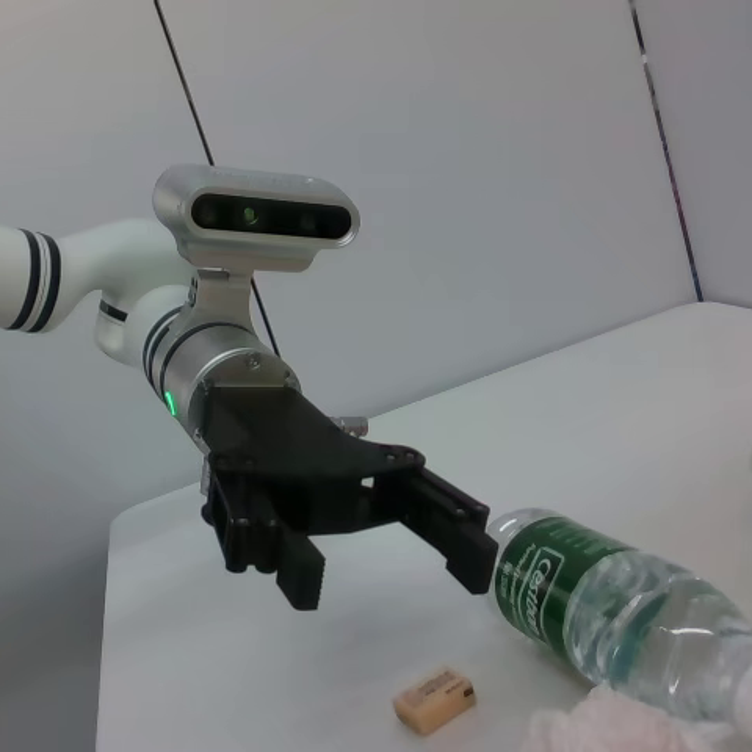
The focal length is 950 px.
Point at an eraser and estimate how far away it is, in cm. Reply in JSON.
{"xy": [433, 699], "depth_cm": 43.5}
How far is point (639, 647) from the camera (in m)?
0.375
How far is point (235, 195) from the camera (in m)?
0.441
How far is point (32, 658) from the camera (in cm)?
91.6
